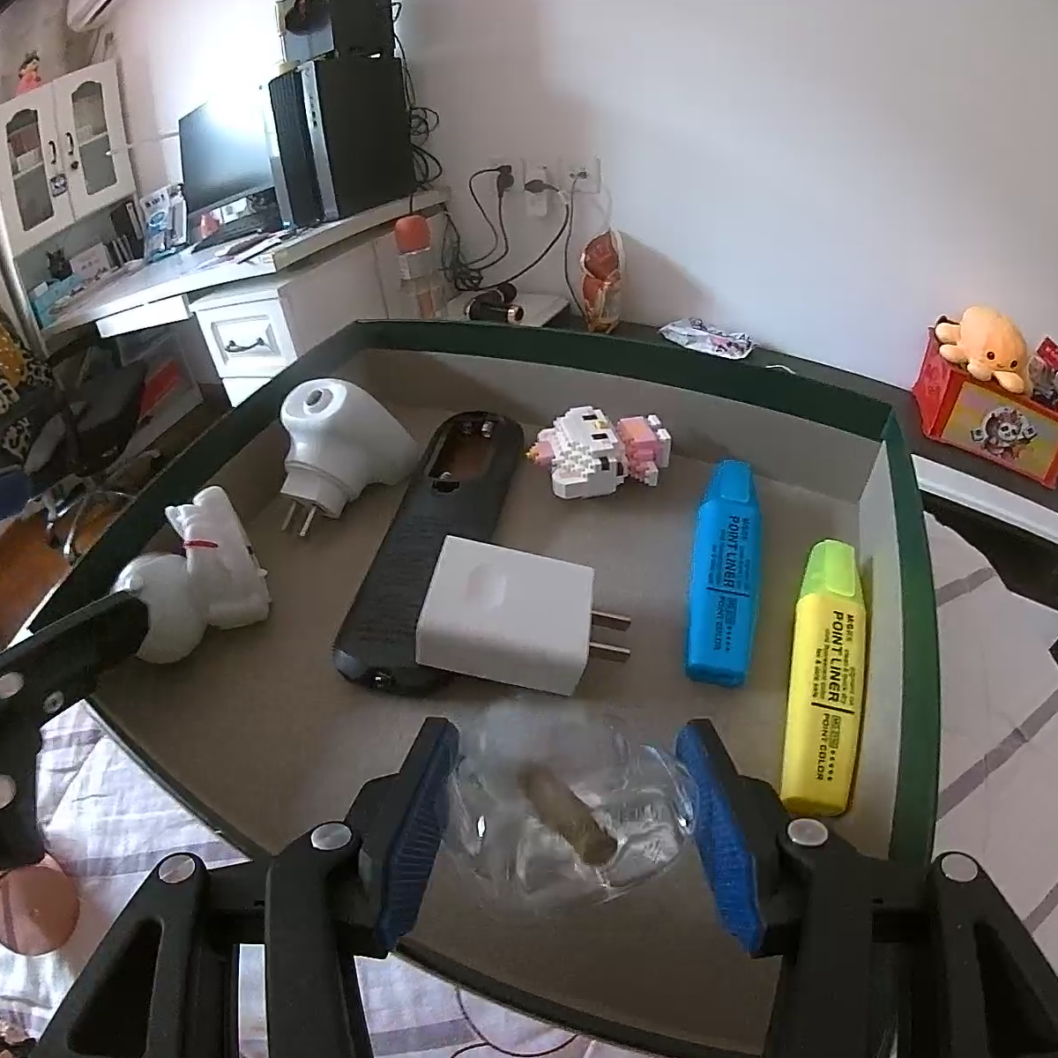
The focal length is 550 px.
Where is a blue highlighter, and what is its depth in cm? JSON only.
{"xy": [724, 583], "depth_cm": 17.5}
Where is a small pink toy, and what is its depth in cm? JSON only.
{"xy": [586, 455], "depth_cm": 20.5}
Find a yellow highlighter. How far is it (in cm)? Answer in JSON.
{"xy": [827, 654], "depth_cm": 15.5}
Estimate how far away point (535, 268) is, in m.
1.035
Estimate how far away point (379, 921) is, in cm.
6.2
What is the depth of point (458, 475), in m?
0.217
